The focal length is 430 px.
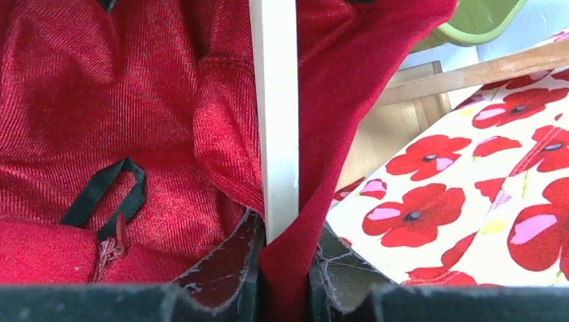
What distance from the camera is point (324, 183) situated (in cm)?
10.1

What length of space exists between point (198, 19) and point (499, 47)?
1.949ft

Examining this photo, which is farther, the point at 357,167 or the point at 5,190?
the point at 357,167

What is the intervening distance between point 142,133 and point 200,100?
27 mm

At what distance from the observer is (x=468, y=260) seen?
0.19 metres

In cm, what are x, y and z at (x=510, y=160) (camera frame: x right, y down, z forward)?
(12.6, -0.1, 23.5)

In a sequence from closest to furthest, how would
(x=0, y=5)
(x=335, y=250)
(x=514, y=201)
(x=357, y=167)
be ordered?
1. (x=335, y=250)
2. (x=0, y=5)
3. (x=514, y=201)
4. (x=357, y=167)

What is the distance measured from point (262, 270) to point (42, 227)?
0.08 metres

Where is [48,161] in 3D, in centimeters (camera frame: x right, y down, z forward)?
(-7.6, 0.0, 13.8)

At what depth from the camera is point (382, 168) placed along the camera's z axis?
32.2cm

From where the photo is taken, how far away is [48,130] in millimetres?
138

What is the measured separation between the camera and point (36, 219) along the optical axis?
0.14 m

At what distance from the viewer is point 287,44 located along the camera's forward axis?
0.270 ft

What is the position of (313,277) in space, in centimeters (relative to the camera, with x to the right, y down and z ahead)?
(0.6, 2.3, 8.3)

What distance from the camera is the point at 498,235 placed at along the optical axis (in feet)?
0.64

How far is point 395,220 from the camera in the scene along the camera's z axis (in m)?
0.26

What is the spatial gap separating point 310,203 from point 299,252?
0.01m

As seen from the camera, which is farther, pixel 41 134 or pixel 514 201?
pixel 514 201

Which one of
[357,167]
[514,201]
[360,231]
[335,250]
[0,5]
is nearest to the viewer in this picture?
[335,250]

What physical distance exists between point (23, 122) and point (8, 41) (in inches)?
0.98

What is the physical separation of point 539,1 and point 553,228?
0.50 m

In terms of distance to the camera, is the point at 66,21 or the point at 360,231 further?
the point at 360,231

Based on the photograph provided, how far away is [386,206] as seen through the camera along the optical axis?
0.28 metres
